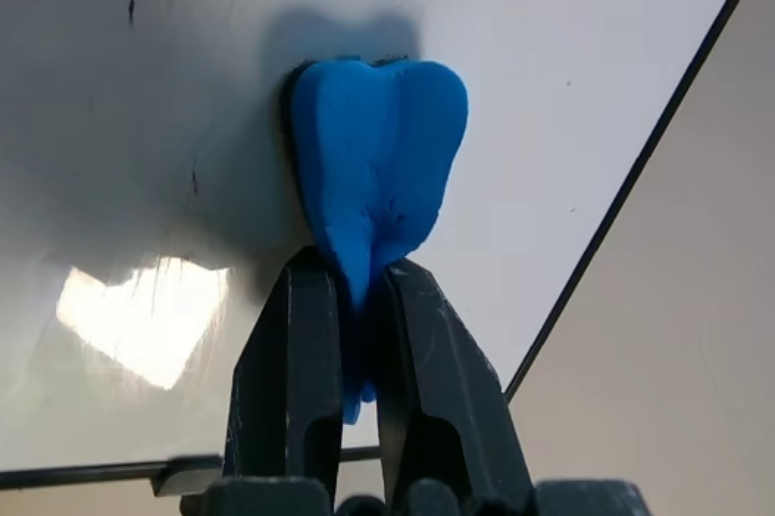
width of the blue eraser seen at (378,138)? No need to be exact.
3 centimetres or so.
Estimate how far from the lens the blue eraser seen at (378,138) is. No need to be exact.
The blue eraser seen at (378,138) sits about 11 centimetres away.
